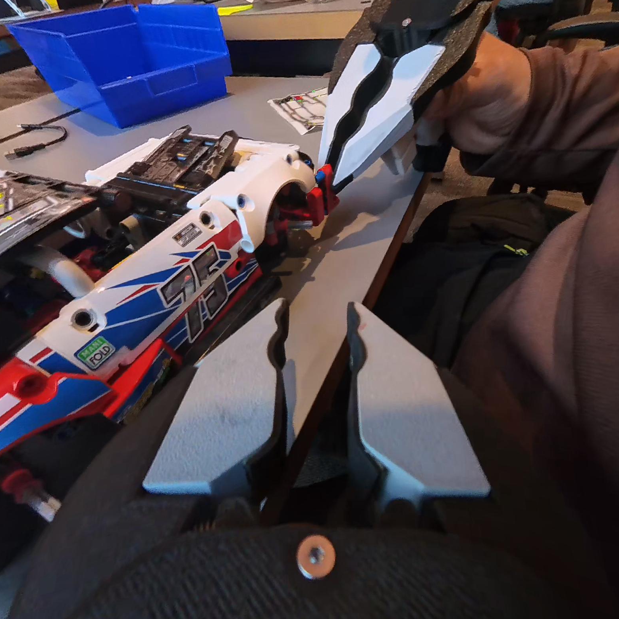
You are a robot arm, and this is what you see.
the surface at (459, 502) / the blue plastic storage bin seen at (124, 64) distance (mm): 876
which nearer the blue plastic storage bin seen at (124, 64) vs the white wheel arch seen at (268, 183): white wheel arch
the small printed sticker sheet seen at (301, 111) to the white wheel arch seen at (268, 183) straight line (mm): 364
estimated depth of the small printed sticker sheet seen at (301, 111) (mm): 464
the surface at (488, 433) → the surface at (521, 439) length (mm): 109
closest to lens, the surface at (521, 439) or the surface at (13, 473): surface at (13, 473)
closer: the surface at (479, 30) or the surface at (317, 392): surface at (317, 392)
